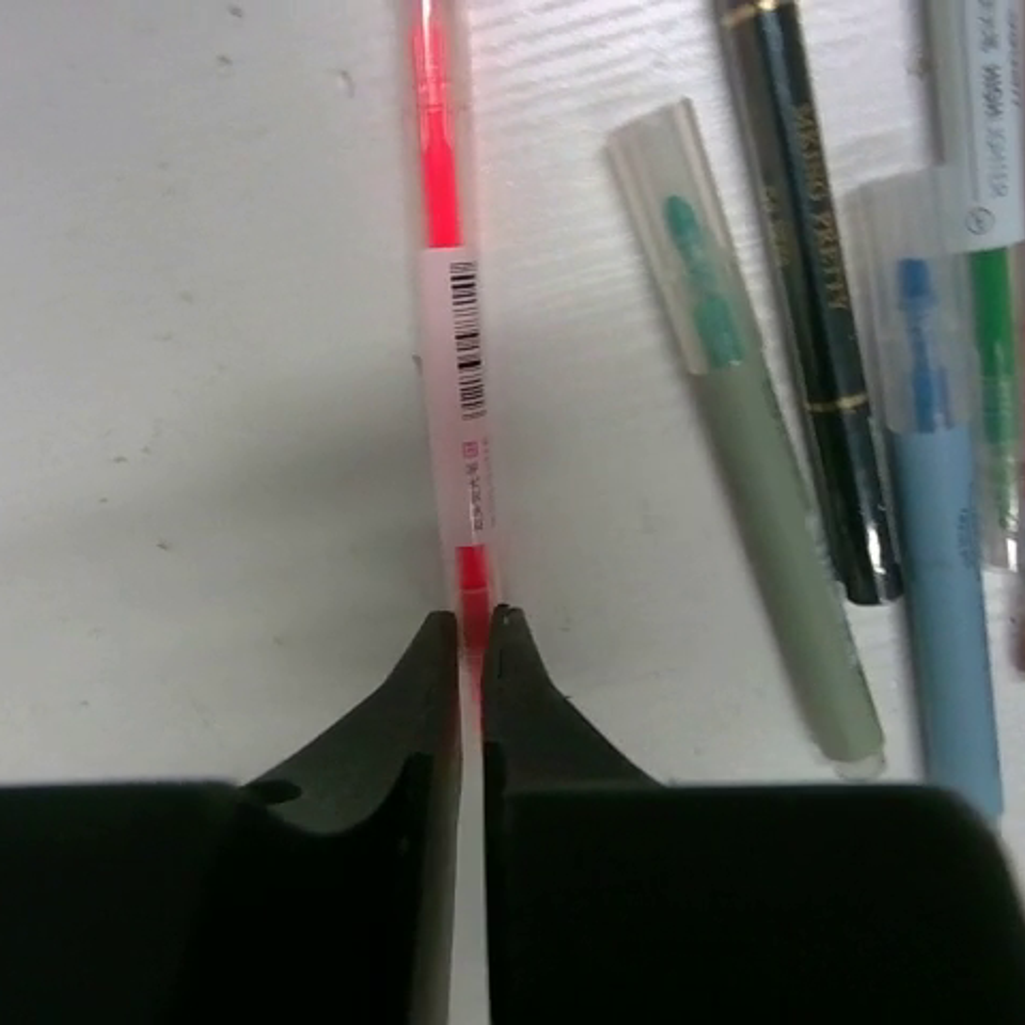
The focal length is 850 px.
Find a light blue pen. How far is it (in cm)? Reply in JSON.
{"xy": [925, 374], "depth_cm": 12.8}
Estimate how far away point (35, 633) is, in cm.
16.6
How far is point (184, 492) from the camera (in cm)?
15.3
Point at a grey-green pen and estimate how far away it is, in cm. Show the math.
Position in the image: (660, 161)
Edges: (717, 456), (787, 435)
Size in pixels = √((787 − 717)² + (456 − 435)²) = 73 px
Real size ≈ 1.1 cm
Depth = focal length × real size ÷ size in pixels = 850 × 1.1 ÷ 73 = 12.8 cm
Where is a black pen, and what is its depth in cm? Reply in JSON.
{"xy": [759, 30], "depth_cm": 11.7}
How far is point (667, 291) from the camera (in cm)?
13.3
